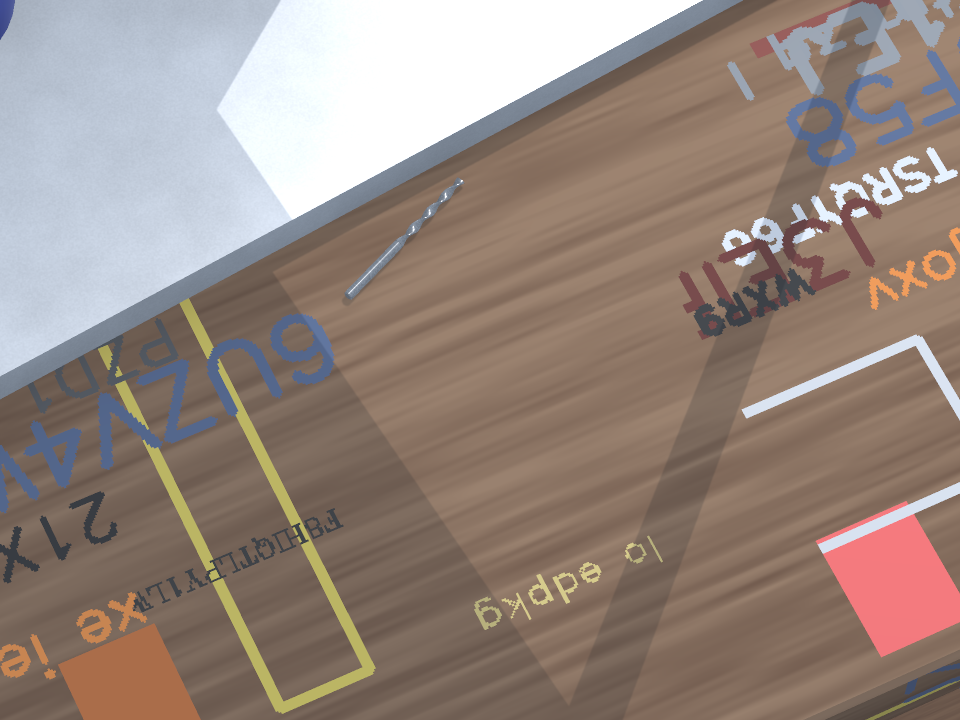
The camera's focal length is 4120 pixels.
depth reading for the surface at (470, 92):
1.26 m
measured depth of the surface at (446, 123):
1.26 m
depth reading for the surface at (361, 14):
1.28 m
